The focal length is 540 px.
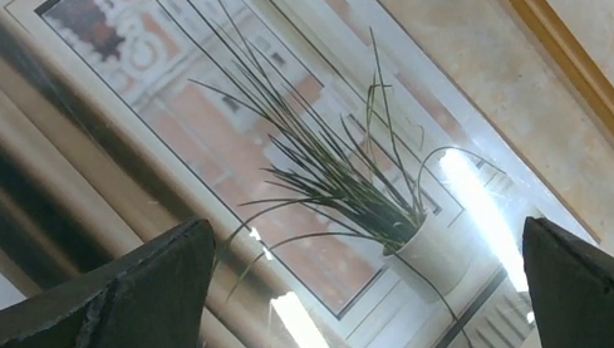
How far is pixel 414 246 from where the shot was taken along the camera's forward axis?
0.360 m

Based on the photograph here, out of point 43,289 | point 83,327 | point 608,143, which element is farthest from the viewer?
point 608,143

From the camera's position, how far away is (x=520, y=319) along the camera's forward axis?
0.367 metres

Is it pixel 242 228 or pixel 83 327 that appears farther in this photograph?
pixel 242 228

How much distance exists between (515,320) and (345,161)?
6.38 inches

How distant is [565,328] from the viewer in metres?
0.109

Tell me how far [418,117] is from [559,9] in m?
0.146

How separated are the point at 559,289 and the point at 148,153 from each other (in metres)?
0.276

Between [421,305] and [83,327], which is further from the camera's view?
[421,305]

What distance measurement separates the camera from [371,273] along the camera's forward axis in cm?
35.5

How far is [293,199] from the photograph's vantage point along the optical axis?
35.1 centimetres

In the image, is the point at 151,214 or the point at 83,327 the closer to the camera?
the point at 83,327

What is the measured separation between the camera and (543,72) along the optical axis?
1.265 ft

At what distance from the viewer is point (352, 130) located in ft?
1.180

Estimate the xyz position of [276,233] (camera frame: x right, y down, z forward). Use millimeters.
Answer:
(-18, 37, 349)

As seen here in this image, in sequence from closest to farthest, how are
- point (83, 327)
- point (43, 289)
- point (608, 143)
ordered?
point (83, 327), point (43, 289), point (608, 143)

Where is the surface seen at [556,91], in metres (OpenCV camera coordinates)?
(0.187, -0.062, 0.386)

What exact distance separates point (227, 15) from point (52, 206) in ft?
0.512

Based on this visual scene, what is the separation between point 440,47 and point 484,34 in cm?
3.7

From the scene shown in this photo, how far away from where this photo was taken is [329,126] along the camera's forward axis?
35.8 centimetres

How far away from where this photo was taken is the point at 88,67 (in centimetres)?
34.0

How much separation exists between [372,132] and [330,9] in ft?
0.288

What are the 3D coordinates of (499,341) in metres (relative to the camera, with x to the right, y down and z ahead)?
(0.132, 0.115, 0.364)
